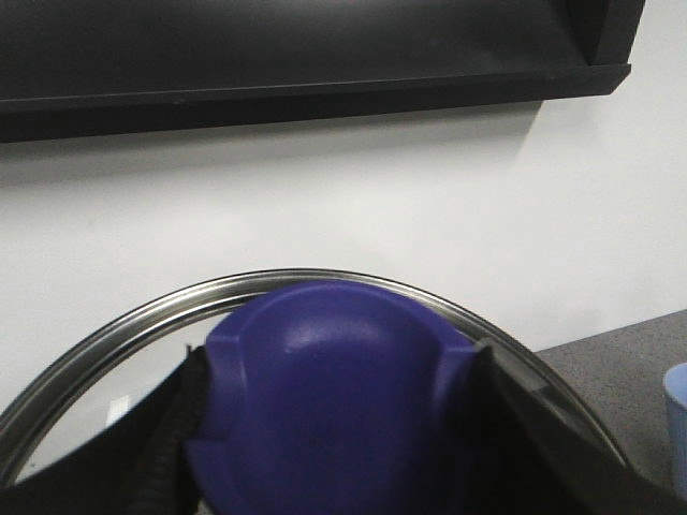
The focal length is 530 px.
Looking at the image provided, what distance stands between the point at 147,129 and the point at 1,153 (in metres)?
0.104

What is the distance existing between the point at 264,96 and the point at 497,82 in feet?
0.512

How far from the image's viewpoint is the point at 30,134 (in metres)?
0.261

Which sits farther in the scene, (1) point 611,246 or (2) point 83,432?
(1) point 611,246

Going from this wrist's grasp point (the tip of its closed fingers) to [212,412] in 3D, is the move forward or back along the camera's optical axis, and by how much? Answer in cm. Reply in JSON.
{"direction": "back", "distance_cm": 1.9}

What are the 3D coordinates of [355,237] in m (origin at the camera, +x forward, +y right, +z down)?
(0.441, 0.010, 0.001)

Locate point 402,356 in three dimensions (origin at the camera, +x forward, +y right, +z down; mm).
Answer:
(114, 12, 26)

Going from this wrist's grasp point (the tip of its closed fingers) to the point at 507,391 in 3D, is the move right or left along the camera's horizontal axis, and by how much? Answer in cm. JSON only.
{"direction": "right", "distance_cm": 3.1}

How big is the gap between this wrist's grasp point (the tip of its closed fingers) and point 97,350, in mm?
87

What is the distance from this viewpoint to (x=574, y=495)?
77 mm

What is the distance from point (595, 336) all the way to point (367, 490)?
606 mm

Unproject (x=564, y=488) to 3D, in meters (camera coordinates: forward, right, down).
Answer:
(0.080, 0.033, 0.038)

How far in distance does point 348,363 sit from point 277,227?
0.300m

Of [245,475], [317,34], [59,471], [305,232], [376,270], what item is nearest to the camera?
[59,471]

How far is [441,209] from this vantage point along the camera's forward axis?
46.5 centimetres

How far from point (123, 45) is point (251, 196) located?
0.141 metres

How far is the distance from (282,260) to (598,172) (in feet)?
1.052

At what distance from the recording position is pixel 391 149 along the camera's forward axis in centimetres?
42.0

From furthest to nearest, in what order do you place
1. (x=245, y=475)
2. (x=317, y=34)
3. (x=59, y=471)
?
(x=317, y=34) > (x=245, y=475) > (x=59, y=471)

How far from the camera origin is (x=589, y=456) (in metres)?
0.077

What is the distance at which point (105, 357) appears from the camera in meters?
0.161

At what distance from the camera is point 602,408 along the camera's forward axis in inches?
20.64

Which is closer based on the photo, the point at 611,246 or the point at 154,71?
the point at 154,71

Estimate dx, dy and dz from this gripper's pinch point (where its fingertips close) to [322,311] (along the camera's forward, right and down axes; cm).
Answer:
(0.2, -0.4, -1.6)

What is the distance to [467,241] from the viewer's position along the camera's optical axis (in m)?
0.492

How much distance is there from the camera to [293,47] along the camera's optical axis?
0.306m

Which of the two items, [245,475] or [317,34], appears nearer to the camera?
[245,475]
